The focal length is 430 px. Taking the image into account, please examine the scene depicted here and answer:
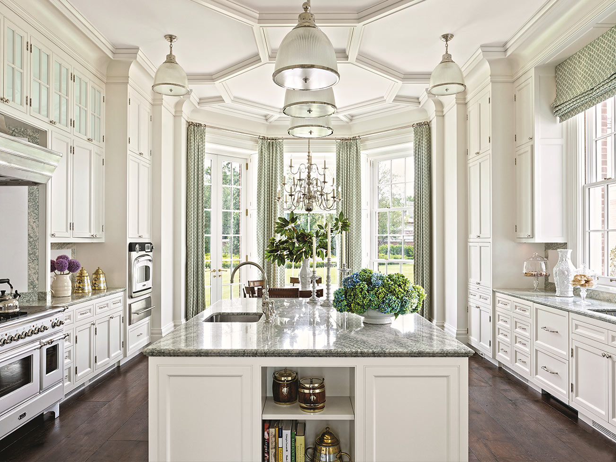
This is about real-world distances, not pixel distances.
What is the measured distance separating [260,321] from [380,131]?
190 inches

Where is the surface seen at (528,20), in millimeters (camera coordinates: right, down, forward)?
(1993, -1909, 3887)

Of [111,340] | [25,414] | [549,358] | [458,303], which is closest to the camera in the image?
[25,414]

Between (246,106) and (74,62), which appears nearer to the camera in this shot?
(74,62)

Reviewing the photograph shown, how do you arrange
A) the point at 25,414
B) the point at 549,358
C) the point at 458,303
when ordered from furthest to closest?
the point at 458,303
the point at 549,358
the point at 25,414

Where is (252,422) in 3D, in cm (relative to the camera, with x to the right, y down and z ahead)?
(-26, 90, 200)

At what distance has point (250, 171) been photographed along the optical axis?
7.13 m

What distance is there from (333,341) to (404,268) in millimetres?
4734

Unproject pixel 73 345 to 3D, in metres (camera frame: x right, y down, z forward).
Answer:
(-1.95, 0.95, 3.57)

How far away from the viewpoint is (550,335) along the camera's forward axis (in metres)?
3.49

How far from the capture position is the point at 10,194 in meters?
3.37

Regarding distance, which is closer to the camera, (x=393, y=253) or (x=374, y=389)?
(x=374, y=389)

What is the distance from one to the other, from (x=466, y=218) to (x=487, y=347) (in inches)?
61.4

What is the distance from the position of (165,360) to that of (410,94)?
200 inches

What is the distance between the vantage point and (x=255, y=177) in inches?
279

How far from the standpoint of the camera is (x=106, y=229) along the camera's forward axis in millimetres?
4637

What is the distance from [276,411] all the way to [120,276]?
315 centimetres

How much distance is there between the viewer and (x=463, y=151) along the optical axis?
531 cm

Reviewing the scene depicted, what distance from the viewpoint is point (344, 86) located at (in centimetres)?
567

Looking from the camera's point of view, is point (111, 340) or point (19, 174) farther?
point (111, 340)

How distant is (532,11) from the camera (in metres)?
3.75

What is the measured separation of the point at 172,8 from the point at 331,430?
3.59 metres

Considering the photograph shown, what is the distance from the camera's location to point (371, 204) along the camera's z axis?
7051 mm
